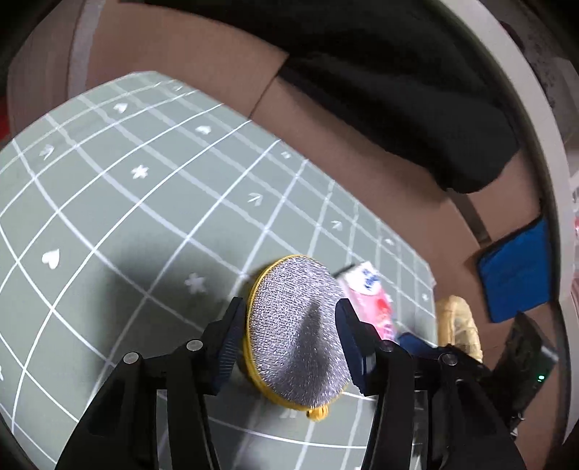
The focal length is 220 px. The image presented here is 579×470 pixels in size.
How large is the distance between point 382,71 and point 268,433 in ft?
1.137

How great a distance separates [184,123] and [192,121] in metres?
0.013

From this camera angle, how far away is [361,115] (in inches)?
9.15

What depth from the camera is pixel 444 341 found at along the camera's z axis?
25.6 centimetres

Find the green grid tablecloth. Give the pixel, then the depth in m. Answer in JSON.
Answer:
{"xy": [108, 202], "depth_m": 0.118}

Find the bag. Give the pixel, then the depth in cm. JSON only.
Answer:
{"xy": [458, 325], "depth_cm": 35.3}

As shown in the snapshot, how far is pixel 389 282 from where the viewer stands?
0.843 ft

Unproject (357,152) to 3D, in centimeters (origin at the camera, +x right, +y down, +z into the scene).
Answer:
(9.2, -11.3, 27.9)

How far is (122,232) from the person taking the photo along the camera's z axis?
11.7 centimetres

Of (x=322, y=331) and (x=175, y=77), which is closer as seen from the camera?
(x=322, y=331)

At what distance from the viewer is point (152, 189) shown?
0.475ft

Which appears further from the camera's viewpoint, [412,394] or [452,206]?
[452,206]

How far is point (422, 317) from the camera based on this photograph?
26.5 centimetres

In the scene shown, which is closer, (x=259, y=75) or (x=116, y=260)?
(x=116, y=260)

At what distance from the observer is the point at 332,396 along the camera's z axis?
11.1 cm

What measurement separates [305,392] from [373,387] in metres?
0.059

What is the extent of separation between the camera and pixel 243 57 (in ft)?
0.738

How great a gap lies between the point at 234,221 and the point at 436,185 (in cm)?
27.9

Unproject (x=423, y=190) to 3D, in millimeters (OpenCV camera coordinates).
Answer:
(196, -67, 279)
